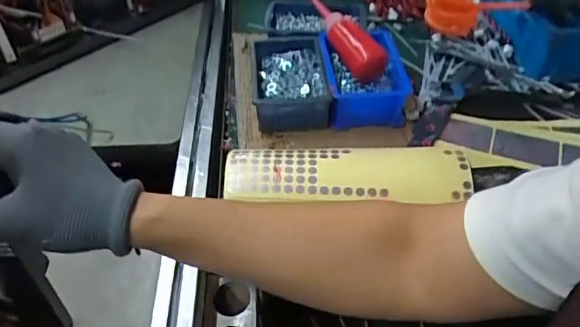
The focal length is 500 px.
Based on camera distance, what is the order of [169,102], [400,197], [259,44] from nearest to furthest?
[400,197]
[259,44]
[169,102]

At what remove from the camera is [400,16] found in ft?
3.06

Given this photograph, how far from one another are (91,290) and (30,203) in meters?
0.18

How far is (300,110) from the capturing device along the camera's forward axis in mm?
587

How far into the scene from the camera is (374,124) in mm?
622

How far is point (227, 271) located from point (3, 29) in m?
0.56

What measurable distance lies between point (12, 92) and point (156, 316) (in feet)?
1.36

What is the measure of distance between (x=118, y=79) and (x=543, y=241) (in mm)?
676

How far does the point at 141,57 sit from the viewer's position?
789 millimetres

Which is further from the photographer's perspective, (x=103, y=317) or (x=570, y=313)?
(x=103, y=317)

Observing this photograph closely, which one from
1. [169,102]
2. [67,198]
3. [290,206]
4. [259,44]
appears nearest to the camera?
[67,198]

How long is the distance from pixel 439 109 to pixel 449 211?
0.33m

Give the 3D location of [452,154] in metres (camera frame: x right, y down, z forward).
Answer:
(0.191, -0.011, 0.579)

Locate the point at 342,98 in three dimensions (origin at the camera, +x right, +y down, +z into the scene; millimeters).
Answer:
(61, -76, 581)

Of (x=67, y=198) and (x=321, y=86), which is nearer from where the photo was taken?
(x=67, y=198)

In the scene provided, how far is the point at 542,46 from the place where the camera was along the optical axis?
2.394 feet

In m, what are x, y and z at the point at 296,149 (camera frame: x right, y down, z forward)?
(0.008, -0.017, 0.587)

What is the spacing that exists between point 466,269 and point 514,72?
49.5 cm

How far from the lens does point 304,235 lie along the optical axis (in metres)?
0.35

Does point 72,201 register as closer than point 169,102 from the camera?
Yes

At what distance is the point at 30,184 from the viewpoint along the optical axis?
12.42 inches

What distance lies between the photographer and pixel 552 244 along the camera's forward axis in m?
0.26

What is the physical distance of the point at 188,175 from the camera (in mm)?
606
